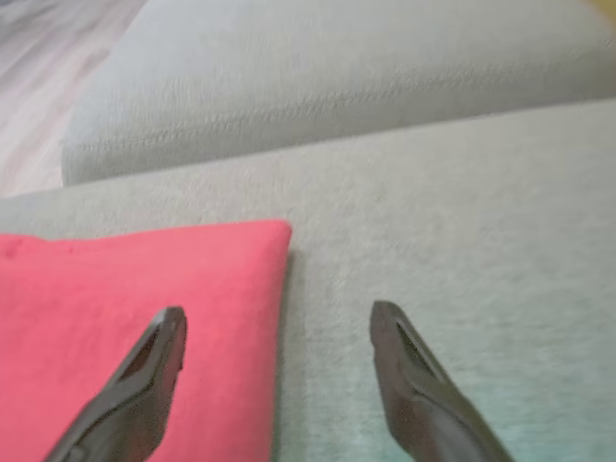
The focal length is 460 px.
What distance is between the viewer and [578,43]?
0.406 meters

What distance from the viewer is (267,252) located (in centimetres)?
15.9

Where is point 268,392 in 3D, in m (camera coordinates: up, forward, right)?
(-0.044, 0.119, -0.011)

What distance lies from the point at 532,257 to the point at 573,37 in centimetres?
32.9

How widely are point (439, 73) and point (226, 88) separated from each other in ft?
0.599

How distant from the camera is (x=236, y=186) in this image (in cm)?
24.7

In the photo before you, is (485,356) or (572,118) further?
(572,118)

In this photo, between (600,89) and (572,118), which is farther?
(600,89)

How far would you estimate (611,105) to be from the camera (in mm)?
263

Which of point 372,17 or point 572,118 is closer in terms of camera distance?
point 572,118

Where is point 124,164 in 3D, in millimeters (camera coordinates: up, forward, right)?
(61, 418, -170)

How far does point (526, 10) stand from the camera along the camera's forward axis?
0.433m

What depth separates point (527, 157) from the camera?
0.222m

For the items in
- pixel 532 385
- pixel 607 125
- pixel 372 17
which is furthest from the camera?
pixel 372 17

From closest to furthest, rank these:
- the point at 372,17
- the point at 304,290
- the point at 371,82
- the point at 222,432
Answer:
1. the point at 222,432
2. the point at 304,290
3. the point at 371,82
4. the point at 372,17

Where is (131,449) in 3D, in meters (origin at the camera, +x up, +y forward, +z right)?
(-0.036, 0.070, -0.029)

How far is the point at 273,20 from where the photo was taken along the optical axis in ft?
1.573

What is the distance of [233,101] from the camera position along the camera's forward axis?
16.27 inches

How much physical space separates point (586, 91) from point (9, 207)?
17.68 inches

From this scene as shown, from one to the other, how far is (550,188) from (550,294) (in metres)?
0.064

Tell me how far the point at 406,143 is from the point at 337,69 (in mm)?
181

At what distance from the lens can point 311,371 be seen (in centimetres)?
13.7

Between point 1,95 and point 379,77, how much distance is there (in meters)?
1.775
